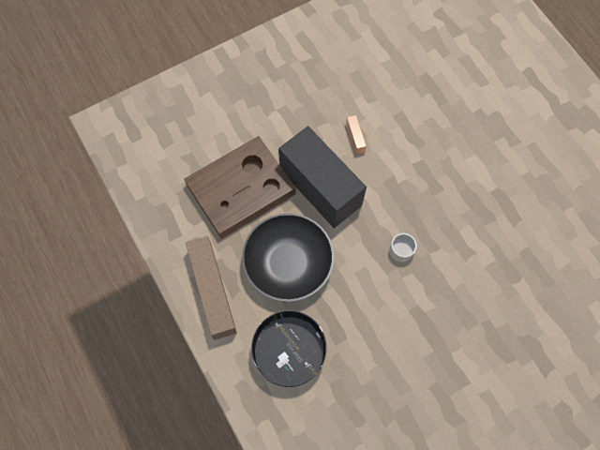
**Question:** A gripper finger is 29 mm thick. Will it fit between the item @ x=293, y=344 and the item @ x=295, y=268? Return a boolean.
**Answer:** False

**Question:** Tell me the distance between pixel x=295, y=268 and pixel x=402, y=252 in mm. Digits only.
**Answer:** 172

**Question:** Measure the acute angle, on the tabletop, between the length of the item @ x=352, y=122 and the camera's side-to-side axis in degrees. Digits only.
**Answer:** 75

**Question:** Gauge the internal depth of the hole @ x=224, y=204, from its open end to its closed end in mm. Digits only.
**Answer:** 15

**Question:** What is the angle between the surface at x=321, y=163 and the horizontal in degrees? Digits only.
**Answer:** 0

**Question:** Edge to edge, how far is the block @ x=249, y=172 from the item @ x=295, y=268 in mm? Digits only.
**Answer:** 23

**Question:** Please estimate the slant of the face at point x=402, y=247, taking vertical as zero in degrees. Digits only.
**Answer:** 90

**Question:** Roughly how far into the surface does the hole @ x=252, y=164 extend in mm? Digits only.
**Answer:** 23

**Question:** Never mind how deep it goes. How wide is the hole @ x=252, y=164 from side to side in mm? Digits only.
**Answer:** 34

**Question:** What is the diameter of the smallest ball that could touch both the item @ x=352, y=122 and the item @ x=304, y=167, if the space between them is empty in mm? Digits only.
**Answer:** 53

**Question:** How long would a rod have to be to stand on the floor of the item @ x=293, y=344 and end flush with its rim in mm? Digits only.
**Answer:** 35

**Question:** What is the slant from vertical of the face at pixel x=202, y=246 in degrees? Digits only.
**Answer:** 90

